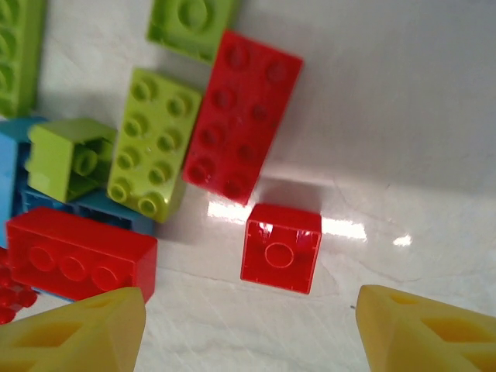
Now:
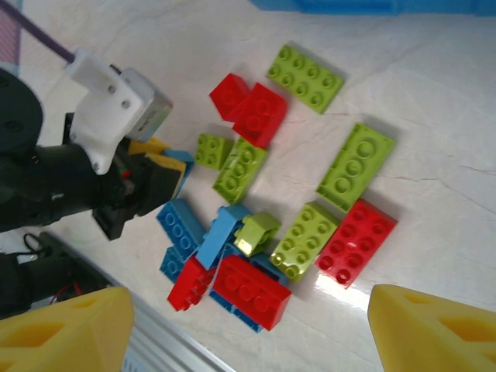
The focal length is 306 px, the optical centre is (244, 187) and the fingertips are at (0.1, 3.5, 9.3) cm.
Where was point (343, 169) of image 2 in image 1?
out of view
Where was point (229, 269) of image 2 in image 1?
[31, 236]
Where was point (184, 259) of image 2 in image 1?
out of view
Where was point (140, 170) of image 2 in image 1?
out of view
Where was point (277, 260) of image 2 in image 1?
[118, 192]
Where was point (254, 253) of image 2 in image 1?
[76, 192]
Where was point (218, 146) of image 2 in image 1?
out of view
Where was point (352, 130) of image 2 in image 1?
out of view
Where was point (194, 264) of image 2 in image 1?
out of view
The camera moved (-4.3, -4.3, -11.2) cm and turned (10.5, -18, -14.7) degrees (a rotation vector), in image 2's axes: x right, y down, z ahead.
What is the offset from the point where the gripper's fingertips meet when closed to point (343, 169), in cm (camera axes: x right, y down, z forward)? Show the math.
In image 1: out of view, so can't triangulate
Estimated depth ≈ 23.7 cm
Right of the camera = (x − centre x) × depth ÷ focal length = (343 − 244) × 23.7 ÷ 306 = 7.7 cm
Down from the camera = (y − centre y) × depth ÷ focal length = (169 − 187) × 23.7 ÷ 306 = -1.4 cm
From the fingertips = (right, down, depth) − fingertips = (7.7, -1.4, 23.7) − (0.1, 3.5, 9.3) = (7.6, -4.9, 14.4) cm
If I closed now, would that point be between the fingertips? no
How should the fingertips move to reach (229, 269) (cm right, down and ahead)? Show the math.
In image 1: (31, 236)
Lens distortion: small
Corrected for the turn = (31, 236) rotated by (-10.5, 18, 14.7) degrees = (136, 245)
Shift in x = 136 − 229 = -93 px
Pixels from centre = 136 − 244 = -108 px
Depth = (focal length × move right − pixels from centre × move ahead) ÷ shift = (306 × (-4.3) − (-108) × (-11.2)) ÷ (-93) = (-1315.8 − 1209.6) ÷ (-93) = -2525.4 ÷ (-93) = 27.2 cm
Right of the camera = (x − centre x) × depth ÷ focal length = (229 − 244) × 27.2 ÷ 306 = -1.3 cm
Down from the camera = (y − centre y) × depth ÷ focal length = (269 − 187) × 27.2 ÷ 306 = 7.3 cm
From the fingertips = (right, down, depth) − fingertips = (-1.3, 7.3, 27.2) − (0.1, 3.5, 9.3) = (-1.4, 3.8, 17.9) cm
If I closed now, would that point be between the fingertips? no
